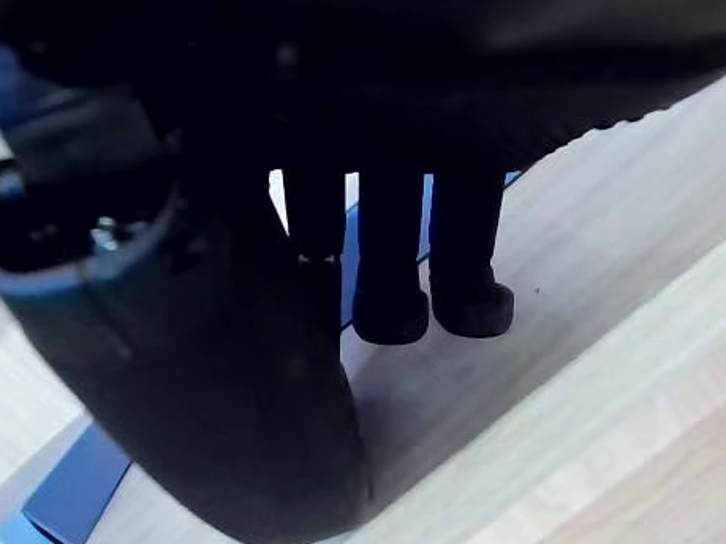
**depth of the point at 348,426
A: 3.4cm B: 8.6cm C: 5.4cm D: 13.7cm**
B

**From where this photo was taken, how far away is the point at 30,310?
A: 4.9cm B: 1.3cm C: 2.6cm**
A

**Range to the point at 263,517?
A: 2.2cm B: 4.2cm C: 1.2cm D: 8.0cm**
D

**What is the distance between the camera and the point at 326,484?
A: 8.2cm B: 1.8cm C: 17.7cm D: 3.8cm**
A

**please estimate depth for the point at 290,476
A: 4.1cm B: 7.5cm**
B

**The point at 276,307: less than 4cm from camera?
A: Yes B: No**
B

**Checking: how far is the point at 30,310 from the point at 348,426?
A: 3.7cm B: 5.4cm C: 8.1cm**
B

**How far into the scene is the point at 266,413, counting from the camera?
A: 6.7cm B: 1.7cm C: 13.5cm D: 3.3cm**
A

